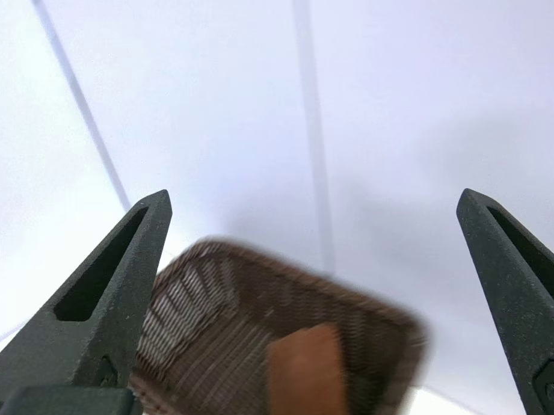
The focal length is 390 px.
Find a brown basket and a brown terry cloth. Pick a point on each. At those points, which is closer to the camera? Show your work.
Brown basket: pixel (237, 299), depth ≈ 51.8 cm
Brown terry cloth: pixel (307, 378), depth ≈ 35.9 cm
Depths: 35.9 < 51.8
Answer: brown terry cloth
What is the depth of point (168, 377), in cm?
46.3
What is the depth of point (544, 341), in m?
0.07
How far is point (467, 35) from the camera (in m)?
0.22
